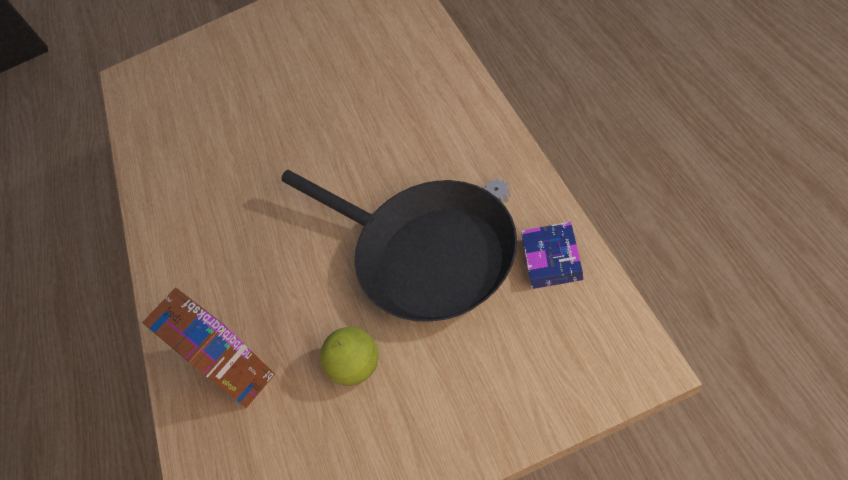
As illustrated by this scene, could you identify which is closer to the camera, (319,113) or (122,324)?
(319,113)

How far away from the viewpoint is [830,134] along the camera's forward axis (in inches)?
79.43

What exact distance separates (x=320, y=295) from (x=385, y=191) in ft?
0.674

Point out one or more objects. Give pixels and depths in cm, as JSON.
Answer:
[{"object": "box", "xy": [209, 346], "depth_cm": 88.9}, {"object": "gear", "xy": [499, 189], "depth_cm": 108.9}]

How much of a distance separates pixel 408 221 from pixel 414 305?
149mm

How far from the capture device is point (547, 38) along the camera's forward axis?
2.482 m

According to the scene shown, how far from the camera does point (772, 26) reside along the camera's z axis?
7.481 ft

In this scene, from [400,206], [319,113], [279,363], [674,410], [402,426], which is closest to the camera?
[402,426]

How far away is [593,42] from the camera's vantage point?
2.421 m

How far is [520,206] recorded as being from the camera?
1087mm

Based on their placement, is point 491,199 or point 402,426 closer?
point 402,426

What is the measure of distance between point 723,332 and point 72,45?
2.867 meters

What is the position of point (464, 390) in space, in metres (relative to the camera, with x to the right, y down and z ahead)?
(0.054, 0.200, 0.947)

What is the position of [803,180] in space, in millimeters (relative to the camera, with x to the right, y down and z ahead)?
(1042, -163, 1958)

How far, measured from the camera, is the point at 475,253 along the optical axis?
1055 mm

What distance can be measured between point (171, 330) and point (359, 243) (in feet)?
0.970

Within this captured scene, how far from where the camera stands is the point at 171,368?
3.516 ft

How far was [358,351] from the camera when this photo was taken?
3.080ft
